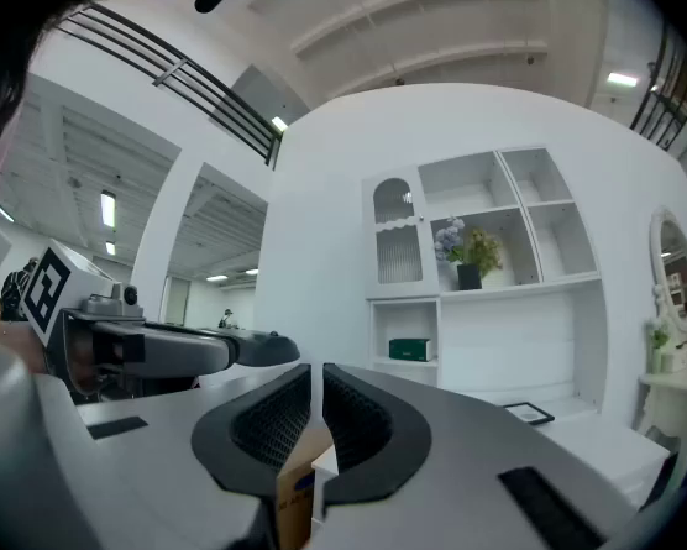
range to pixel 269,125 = 2.03 m
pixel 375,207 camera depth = 0.88 m
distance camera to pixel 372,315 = 0.78 m
